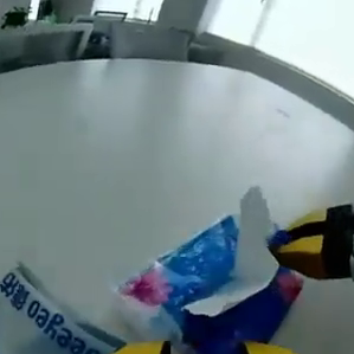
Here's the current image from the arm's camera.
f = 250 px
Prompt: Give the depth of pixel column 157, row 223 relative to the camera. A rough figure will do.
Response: about 23 cm

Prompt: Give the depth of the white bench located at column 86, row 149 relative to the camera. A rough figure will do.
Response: about 30 cm

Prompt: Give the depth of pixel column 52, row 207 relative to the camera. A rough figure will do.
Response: about 22 cm

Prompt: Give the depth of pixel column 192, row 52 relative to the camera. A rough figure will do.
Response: about 207 cm

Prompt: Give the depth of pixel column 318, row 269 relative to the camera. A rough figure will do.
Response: about 14 cm

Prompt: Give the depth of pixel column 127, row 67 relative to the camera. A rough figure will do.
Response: about 65 cm

